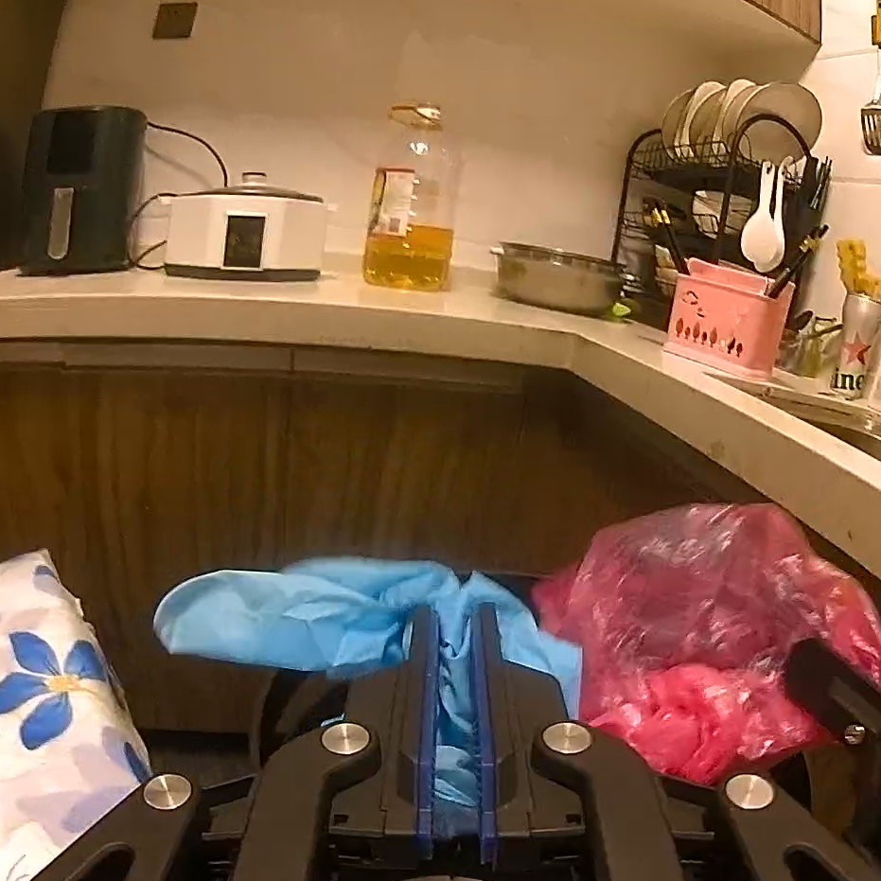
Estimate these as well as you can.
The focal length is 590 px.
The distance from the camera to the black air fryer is 73.3 cm.
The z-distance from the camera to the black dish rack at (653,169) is 112.9 cm.
